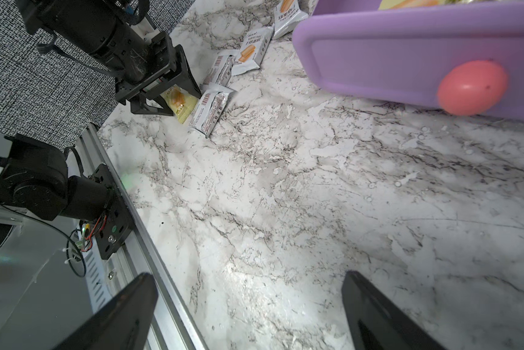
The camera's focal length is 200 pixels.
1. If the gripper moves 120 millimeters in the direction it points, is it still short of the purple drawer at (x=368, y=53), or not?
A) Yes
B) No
B
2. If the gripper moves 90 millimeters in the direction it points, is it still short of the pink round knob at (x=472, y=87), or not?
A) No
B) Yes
A
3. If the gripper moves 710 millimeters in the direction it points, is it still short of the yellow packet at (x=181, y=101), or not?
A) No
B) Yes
A
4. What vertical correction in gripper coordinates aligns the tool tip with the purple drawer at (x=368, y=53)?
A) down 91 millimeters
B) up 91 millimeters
B
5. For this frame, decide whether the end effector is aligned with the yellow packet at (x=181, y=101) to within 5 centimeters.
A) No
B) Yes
A
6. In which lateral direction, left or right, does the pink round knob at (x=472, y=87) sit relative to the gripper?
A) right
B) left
A
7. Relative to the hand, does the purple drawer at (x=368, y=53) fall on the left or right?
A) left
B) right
B
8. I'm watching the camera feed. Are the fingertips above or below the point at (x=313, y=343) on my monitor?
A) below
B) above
B
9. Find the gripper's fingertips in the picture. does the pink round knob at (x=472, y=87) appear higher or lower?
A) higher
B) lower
A
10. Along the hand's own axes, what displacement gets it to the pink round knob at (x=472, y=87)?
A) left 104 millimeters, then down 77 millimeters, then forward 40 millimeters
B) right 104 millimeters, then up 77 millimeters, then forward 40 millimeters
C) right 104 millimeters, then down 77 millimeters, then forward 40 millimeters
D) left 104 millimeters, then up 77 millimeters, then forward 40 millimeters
B
